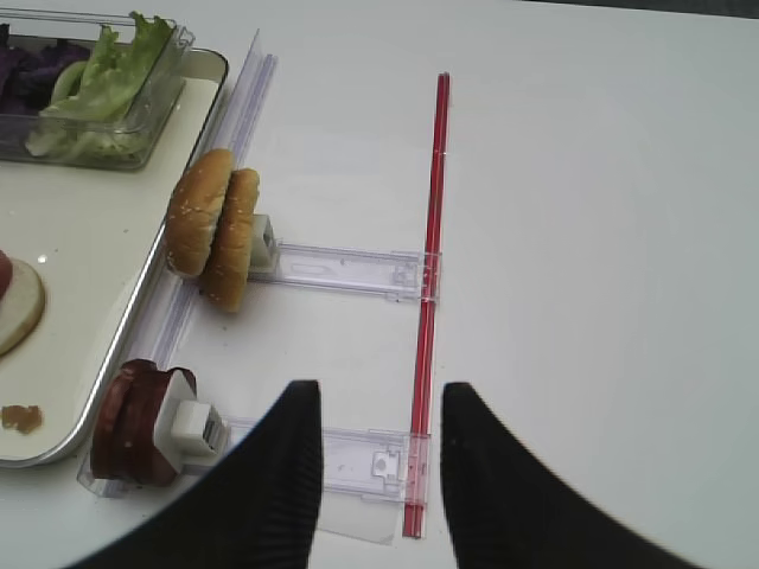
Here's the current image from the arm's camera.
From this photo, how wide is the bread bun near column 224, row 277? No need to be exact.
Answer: 2cm
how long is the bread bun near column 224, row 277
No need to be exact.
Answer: 9cm
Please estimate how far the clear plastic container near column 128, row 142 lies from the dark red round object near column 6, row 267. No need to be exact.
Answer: 12cm
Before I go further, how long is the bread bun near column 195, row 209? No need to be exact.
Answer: 7cm
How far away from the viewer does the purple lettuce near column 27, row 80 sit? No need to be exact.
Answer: 46cm
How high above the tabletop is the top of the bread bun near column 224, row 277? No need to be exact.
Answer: 8cm
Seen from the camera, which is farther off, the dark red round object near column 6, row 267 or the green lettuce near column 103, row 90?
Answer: the green lettuce
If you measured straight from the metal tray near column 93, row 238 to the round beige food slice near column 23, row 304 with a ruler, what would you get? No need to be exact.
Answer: 7cm
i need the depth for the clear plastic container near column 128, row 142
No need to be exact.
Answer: 44cm
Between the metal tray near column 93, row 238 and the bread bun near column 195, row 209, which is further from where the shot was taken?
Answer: the metal tray
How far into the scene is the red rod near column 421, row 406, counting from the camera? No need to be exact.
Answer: 35cm
